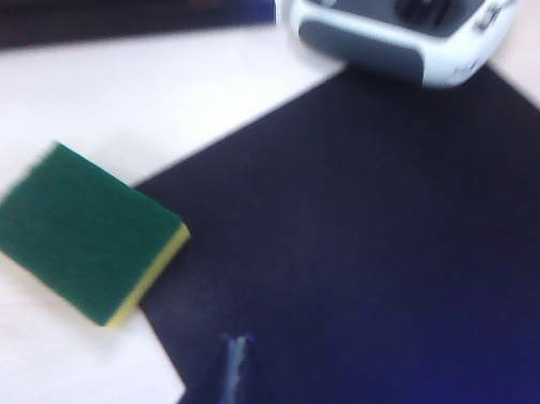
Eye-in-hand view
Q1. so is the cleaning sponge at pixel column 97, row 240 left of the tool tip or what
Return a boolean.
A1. true

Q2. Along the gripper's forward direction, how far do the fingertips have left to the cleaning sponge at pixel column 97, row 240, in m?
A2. Close to 0.152 m.

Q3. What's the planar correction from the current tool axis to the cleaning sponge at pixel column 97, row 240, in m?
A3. Shift 0.098 m to the left and 0.099 m down.

